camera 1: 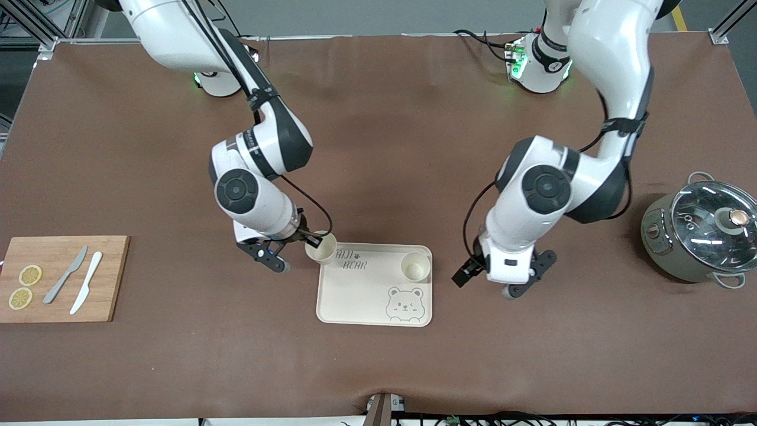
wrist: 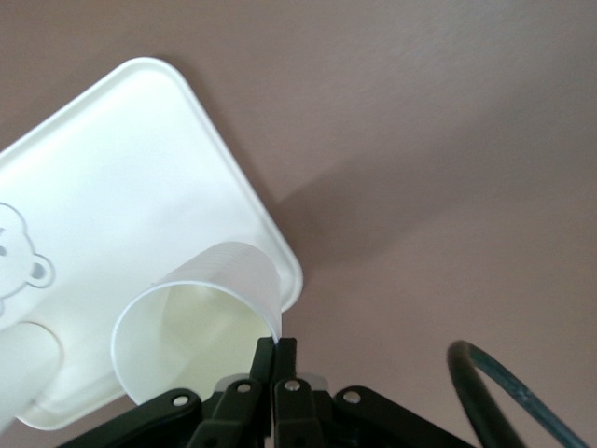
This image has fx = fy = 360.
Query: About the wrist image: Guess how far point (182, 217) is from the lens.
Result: Roughly 28.4 centimeters
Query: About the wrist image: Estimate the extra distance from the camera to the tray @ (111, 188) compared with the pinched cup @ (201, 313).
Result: Roughly 6.4 centimeters
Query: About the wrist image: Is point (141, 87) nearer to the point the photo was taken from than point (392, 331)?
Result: Yes
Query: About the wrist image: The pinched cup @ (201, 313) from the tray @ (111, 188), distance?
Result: Roughly 13.7 centimeters
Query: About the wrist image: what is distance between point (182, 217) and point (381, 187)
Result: Roughly 15.7 centimeters
